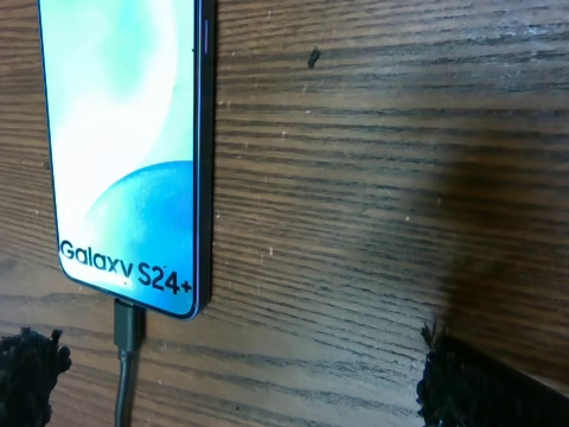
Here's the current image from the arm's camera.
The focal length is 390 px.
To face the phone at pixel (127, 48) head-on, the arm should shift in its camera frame up.
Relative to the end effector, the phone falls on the left.
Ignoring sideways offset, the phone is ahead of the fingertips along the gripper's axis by 3 in.
